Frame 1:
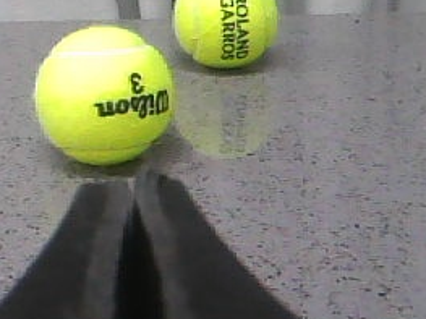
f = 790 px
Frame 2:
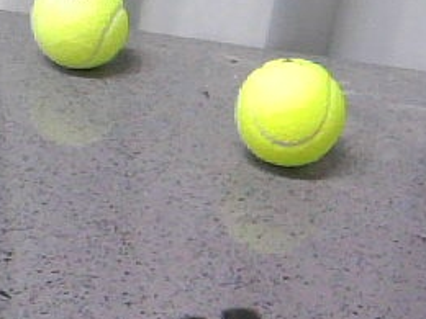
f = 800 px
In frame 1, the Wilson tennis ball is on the left.
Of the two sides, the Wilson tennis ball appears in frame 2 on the right.
